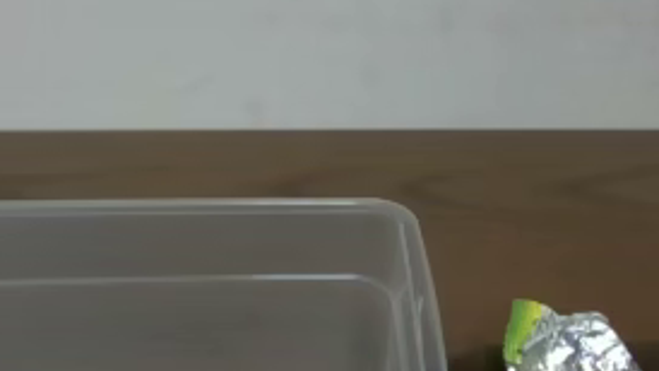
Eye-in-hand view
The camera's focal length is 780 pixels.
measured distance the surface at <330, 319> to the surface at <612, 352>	11.8 centimetres
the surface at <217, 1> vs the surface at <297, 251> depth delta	24.2 centimetres
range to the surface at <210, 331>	33.3 centimetres
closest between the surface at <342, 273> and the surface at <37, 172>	The surface at <342, 273>
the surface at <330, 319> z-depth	32.6 centimetres
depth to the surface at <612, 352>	30.7 centimetres
